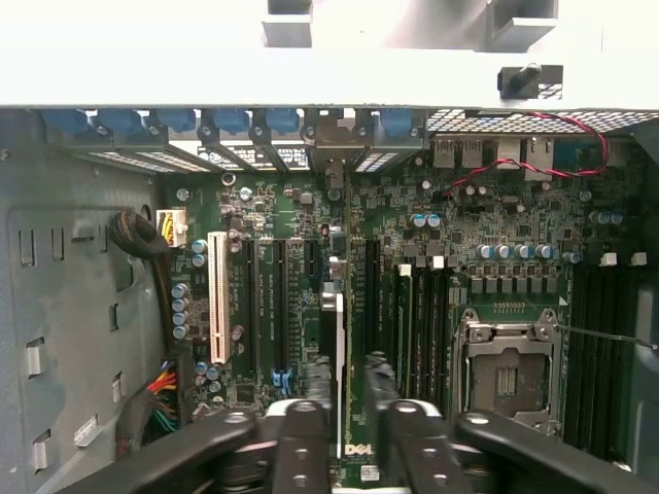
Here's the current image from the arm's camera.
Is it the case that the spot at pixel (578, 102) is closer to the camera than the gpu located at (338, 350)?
Yes
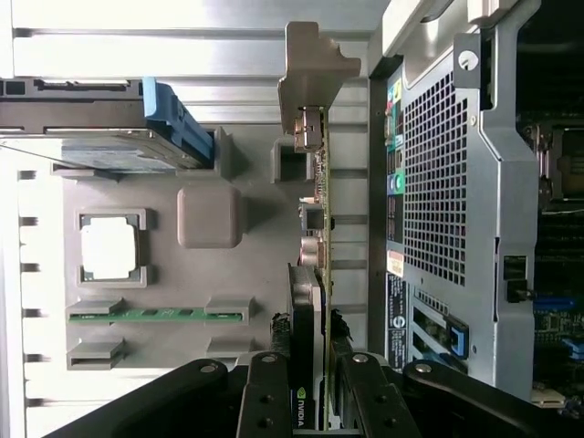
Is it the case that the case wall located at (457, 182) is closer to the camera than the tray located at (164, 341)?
Yes
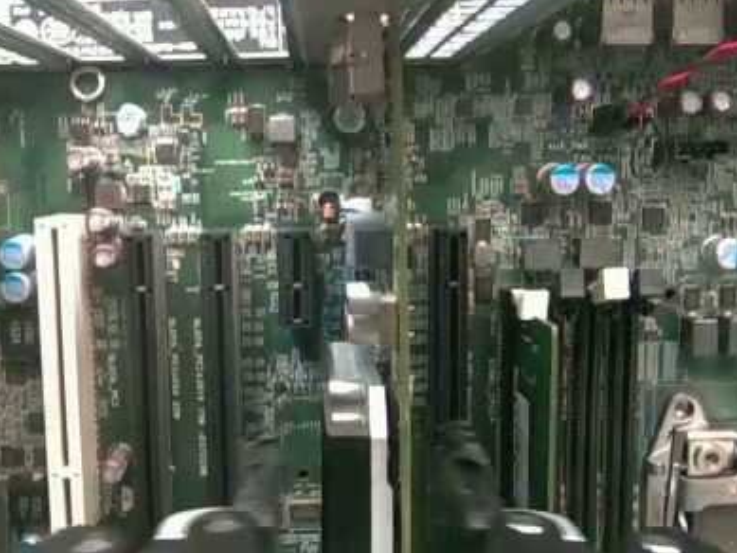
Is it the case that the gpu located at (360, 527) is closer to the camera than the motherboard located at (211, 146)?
Yes
